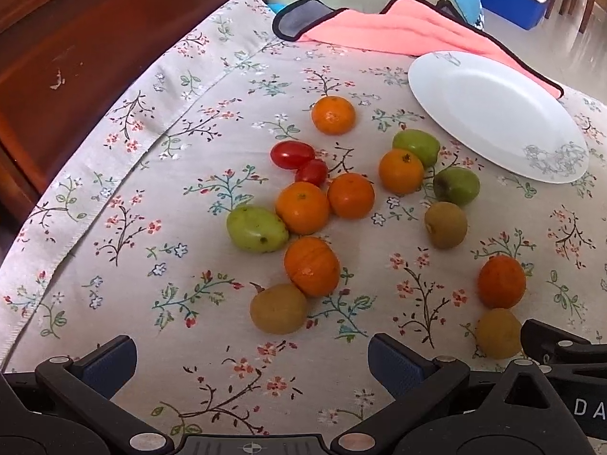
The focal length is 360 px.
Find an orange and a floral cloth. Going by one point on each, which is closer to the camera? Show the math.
Orange: pixel (312, 265), depth: about 18.2 cm
Floral cloth: pixel (126, 246), depth: about 23.4 cm
Compare the depths: 18.2 < 23.4
Closer: orange
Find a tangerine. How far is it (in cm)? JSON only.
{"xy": [333, 114], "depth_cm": 25.0}
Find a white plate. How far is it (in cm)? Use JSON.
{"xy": [487, 104], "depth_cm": 27.6}
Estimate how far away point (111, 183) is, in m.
0.258
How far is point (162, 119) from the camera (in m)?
0.288
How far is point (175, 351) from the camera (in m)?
0.191
